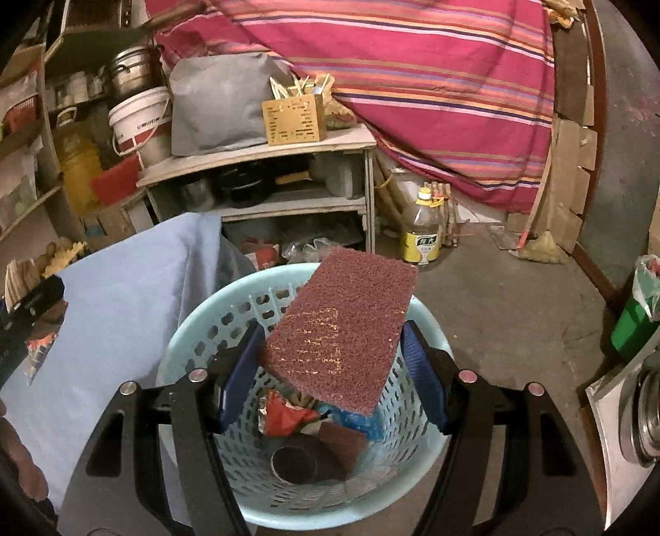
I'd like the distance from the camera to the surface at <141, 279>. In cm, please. About 31.8 centimetres.
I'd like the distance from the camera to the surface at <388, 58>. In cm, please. About 68.7 centimetres.
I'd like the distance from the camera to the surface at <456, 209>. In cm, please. About 116.3 centimetres.
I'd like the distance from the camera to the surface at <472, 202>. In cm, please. About 113.8 centimetres.
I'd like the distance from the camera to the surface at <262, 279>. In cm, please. About 26.9 centimetres.
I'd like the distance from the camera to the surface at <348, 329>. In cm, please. About 11.1 centimetres.
